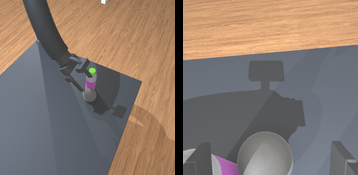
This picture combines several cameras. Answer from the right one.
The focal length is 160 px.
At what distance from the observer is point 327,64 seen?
0.966 ft

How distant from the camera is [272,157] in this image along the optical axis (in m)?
0.16

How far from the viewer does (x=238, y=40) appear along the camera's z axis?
1581 millimetres

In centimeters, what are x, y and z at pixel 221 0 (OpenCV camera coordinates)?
(-62.5, -111.5, 202.7)

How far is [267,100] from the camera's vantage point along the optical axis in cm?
27.0

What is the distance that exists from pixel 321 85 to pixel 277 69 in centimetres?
8.7

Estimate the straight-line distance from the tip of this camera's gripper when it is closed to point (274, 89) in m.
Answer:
0.19

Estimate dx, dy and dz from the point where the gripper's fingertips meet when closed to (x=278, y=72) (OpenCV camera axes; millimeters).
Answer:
(14, -73, 201)

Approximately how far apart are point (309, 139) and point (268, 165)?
0.300ft

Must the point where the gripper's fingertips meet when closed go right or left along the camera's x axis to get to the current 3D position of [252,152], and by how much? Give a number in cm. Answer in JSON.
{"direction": "left", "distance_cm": 1.9}

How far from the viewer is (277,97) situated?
0.27 metres

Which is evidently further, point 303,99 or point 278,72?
point 278,72

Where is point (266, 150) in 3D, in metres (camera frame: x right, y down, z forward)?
(-0.004, 0.066, 0.164)

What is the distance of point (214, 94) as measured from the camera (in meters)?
0.29

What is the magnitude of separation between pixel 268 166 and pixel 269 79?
0.17 meters

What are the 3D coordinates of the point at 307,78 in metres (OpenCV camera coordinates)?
(0.067, -0.017, 0.284)

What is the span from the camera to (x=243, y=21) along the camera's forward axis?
5.718 feet

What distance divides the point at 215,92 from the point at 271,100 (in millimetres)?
105

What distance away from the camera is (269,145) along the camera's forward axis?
0.555 ft

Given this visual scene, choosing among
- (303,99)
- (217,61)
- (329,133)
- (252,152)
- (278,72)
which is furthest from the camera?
(217,61)

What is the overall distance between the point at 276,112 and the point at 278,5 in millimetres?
1855

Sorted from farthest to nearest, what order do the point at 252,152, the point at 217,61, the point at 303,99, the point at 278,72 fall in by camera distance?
the point at 217,61, the point at 278,72, the point at 303,99, the point at 252,152

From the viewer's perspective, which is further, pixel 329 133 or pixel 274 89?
pixel 274 89

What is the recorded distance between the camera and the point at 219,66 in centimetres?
32.4

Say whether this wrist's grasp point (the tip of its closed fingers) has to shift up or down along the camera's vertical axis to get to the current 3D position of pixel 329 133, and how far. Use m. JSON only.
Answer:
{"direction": "down", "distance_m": 0.023}

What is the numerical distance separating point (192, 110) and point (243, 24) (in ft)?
5.30
